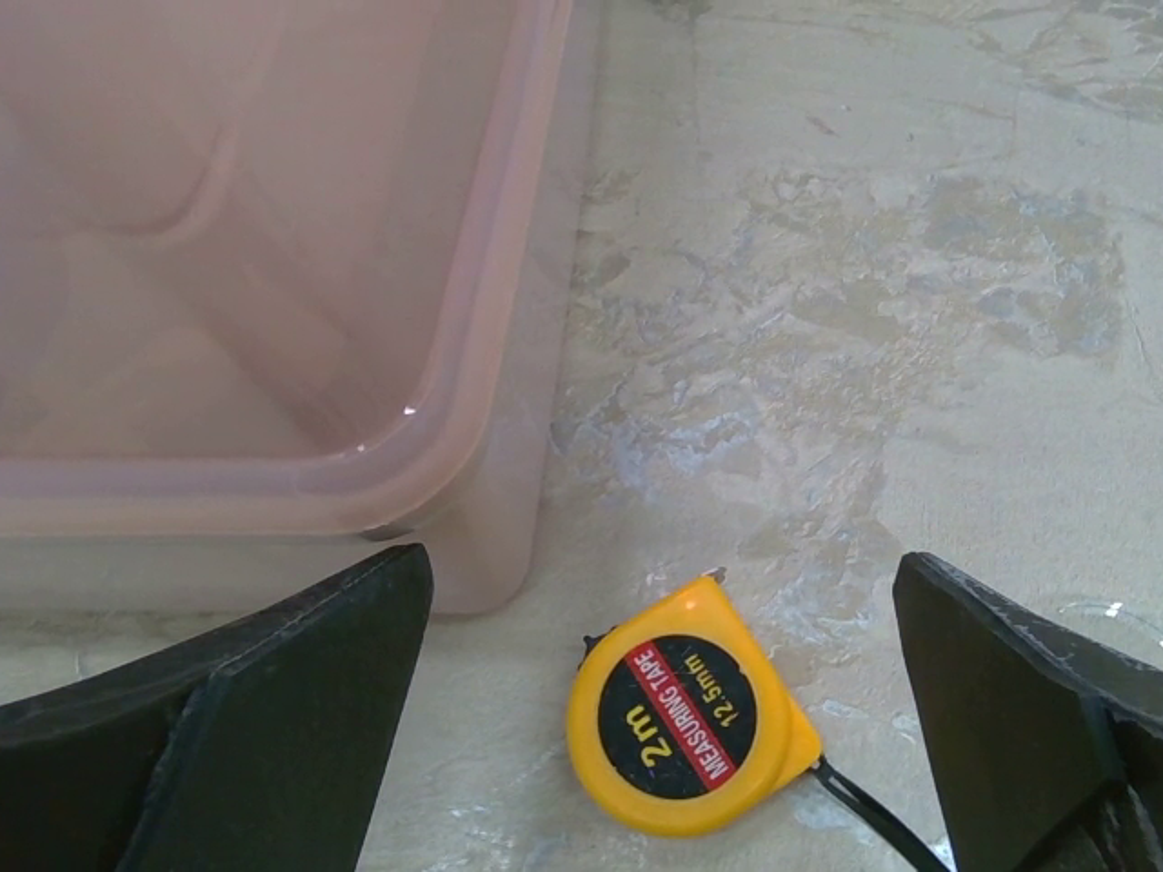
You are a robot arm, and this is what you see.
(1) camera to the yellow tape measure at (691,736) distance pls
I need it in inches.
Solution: Around 7.7 inches.
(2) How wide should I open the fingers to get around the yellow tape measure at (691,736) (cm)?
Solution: Around 5.5 centimetres.
